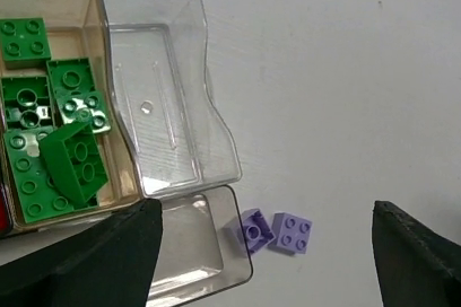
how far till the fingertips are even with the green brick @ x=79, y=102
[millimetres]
Approximately 155 millimetres.

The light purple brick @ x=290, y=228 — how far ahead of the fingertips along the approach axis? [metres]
Estimated 0.130 metres.

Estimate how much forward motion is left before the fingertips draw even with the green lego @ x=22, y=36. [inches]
About 7.6 inches.

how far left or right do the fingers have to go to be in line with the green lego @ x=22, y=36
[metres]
It's 0.187 metres to the left.

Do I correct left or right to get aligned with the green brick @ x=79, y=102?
Hmm, left.

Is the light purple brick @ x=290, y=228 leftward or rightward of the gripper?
Easy: right.

